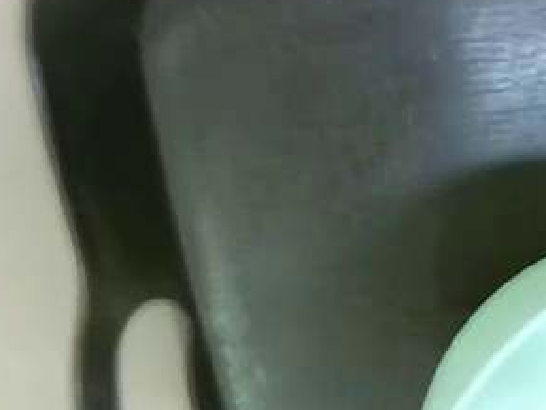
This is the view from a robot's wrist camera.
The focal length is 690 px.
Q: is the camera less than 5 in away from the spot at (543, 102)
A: no
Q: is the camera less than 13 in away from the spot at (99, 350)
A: yes
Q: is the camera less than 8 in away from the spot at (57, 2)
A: yes
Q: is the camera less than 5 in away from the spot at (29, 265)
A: no
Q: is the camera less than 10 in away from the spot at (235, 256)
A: yes
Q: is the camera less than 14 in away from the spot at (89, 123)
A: yes
